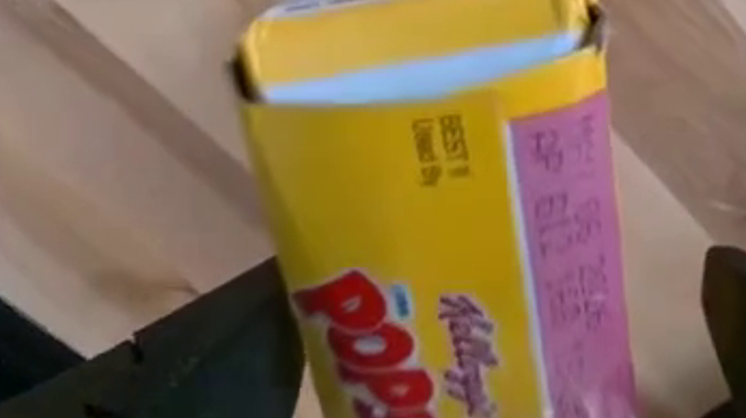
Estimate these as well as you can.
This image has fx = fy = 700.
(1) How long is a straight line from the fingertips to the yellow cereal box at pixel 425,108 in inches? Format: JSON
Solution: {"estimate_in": 1.9}
